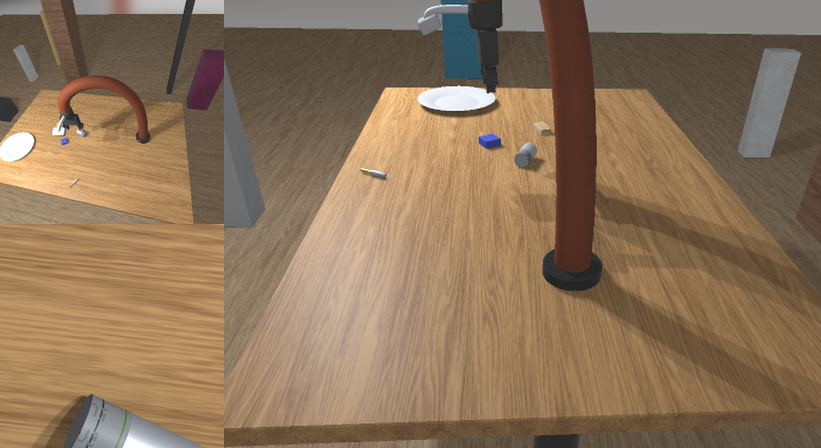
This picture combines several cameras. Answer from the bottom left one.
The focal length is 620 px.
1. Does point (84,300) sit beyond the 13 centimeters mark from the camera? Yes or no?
yes
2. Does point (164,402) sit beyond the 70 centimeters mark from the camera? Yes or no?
no
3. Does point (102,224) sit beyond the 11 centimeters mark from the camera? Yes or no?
yes
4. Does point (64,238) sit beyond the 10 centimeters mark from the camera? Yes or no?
yes
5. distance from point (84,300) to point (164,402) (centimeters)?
6.7 centimeters
